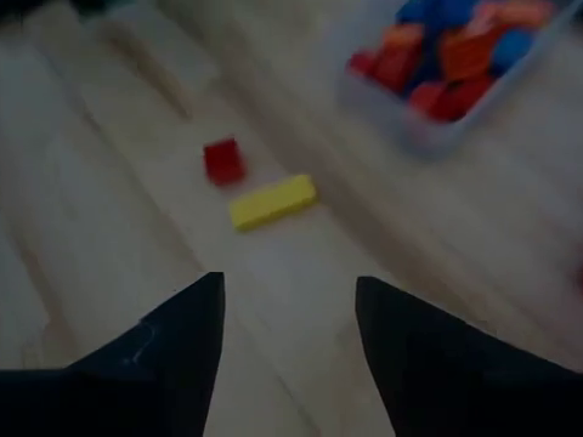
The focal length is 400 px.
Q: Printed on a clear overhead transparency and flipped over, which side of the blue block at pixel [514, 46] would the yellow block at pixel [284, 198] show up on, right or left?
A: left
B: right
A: B
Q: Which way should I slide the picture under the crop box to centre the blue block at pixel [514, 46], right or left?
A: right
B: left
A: B
